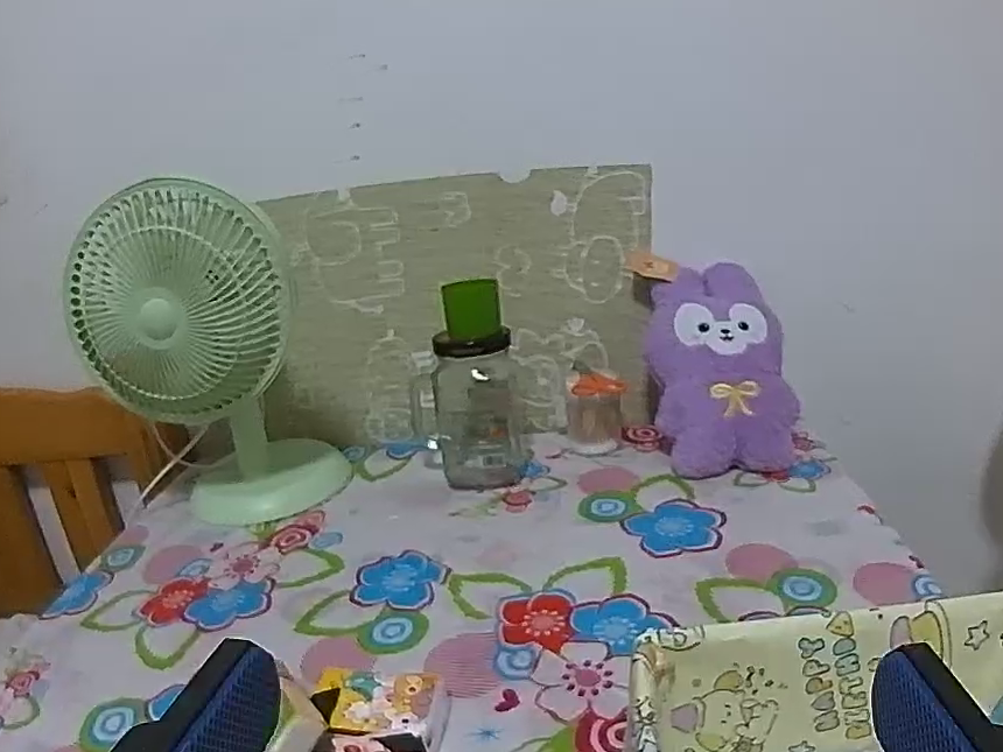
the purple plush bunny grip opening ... 11.9 centimetres
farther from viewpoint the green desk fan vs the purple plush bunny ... The purple plush bunny
